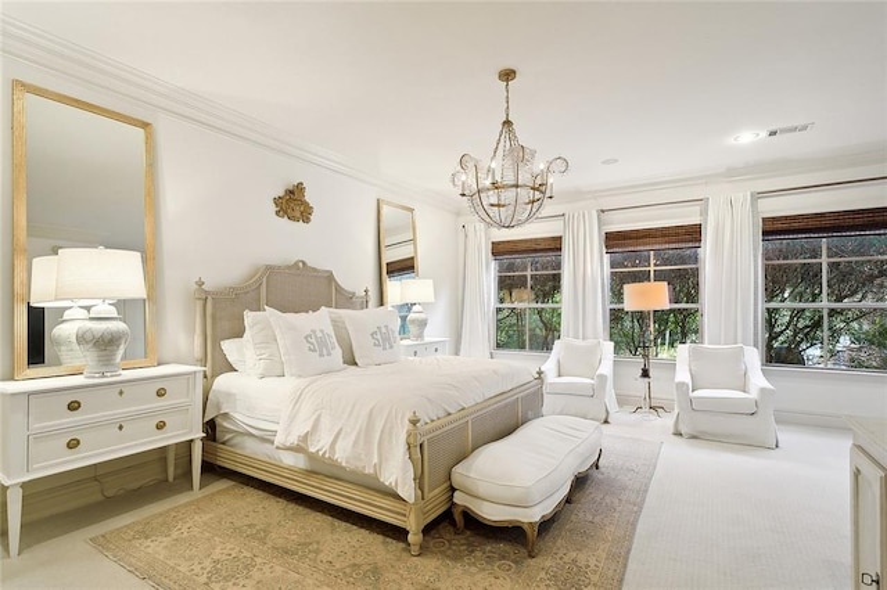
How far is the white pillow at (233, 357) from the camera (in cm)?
344.9
